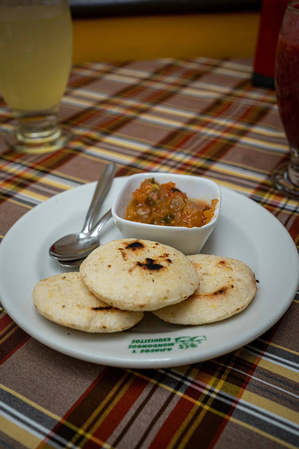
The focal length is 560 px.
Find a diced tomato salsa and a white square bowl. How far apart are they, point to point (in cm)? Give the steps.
Diced tomato salsa: at (167, 206), depth ~ 45.1 cm
White square bowl: at (166, 232), depth ~ 41.9 cm
Difference in the image plane ~ 2.0 cm
Depth difference = 45.1 - 41.9 = 3.2 cm
Distance = sqrt(difference in the image plane**2 + depth difference**2) = sqrt(2.0**2 + 3.2**2) = 3.8 cm
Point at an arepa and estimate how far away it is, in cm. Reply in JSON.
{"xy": [139, 274], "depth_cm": 36.0}
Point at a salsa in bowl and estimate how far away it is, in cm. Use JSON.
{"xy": [168, 209], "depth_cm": 45.1}
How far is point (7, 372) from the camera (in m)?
0.364
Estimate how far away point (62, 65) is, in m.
0.589
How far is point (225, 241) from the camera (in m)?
0.450
